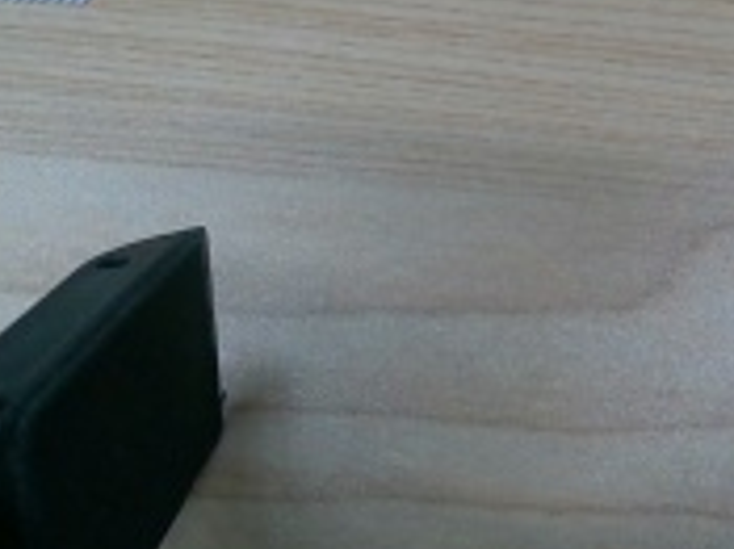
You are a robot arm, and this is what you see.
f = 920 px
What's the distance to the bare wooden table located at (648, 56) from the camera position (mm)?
121mm
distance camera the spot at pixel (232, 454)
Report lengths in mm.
104mm
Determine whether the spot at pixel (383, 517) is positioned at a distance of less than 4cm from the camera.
no
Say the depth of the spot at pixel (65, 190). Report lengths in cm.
12.1cm
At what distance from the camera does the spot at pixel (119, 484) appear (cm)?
7.4cm
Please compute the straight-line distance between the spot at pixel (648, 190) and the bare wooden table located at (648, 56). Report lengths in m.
0.021m
